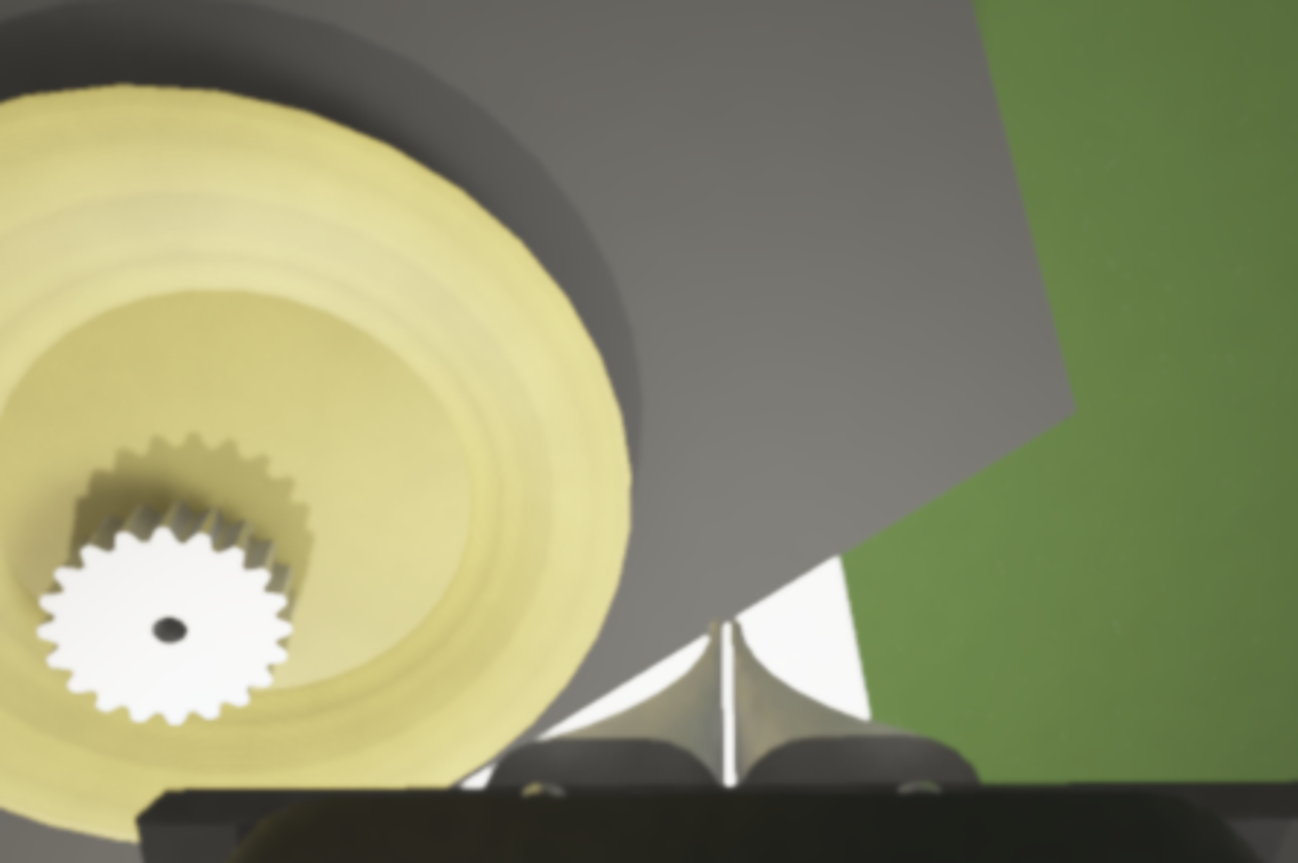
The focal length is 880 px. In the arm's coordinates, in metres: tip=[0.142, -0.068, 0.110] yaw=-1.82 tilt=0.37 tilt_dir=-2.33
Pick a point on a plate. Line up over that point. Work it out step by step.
Plate: pixel (272, 403)
Going straight down, the gripper lands at: (588, 432)
Offset right in the picture ≈ -0.078 m
Offset up in the picture ≈ 0.015 m
Picture right, in the arm's axes = (cos(yaw), sin(yaw)) = (cos(-1.82), sin(-1.82)) = (-0.247, -0.969)
Picture up, in the arm's axes = (-sin(yaw), cos(yaw)) = (0.969, -0.247)
Move = offset right · picture right + offset up · picture up = -0.078 · (-0.247, -0.969) + 0.015 · (0.969, -0.247) = (0.034, 0.072) m
Target = tip + move = (0.142, -0.068) + (0.034, 0.072) = (0.176, 0.004) m
Distance to move = √(0.034² + 0.072²) = 0.080 m
Already lined up (within 0.02 m)? 0.080 ≥ 0.02, so no
